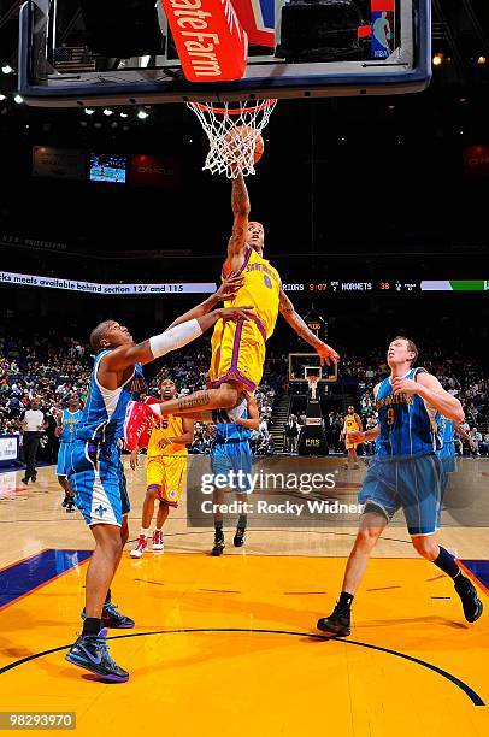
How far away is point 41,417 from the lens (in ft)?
44.0

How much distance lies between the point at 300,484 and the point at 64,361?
593 inches

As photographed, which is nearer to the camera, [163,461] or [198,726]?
[198,726]

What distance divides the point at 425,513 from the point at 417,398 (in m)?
0.76

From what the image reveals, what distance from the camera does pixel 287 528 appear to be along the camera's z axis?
870 centimetres

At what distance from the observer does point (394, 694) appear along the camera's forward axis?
11.0 ft

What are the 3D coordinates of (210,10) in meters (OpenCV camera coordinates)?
(-0.19, -2.02, 3.85)

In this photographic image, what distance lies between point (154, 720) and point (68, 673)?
0.81 metres

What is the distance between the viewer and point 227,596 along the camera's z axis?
5.27 meters

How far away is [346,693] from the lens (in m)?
3.35

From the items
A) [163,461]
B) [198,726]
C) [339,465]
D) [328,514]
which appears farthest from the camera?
[339,465]

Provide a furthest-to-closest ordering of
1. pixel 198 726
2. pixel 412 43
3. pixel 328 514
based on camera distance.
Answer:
pixel 328 514, pixel 412 43, pixel 198 726

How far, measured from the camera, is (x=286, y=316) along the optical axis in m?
5.39

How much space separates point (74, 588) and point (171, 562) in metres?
1.27

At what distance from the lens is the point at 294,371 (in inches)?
845

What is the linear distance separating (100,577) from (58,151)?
25820 mm

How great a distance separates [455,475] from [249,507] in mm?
6682

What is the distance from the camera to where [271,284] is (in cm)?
485

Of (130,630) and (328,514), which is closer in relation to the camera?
(130,630)

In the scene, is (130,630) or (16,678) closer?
(16,678)

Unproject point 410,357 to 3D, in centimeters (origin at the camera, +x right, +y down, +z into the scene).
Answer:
(111, -8, 459)

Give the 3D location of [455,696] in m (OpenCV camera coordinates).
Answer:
(1.03, 1.60, 3.32)

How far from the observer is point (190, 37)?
13.1 ft
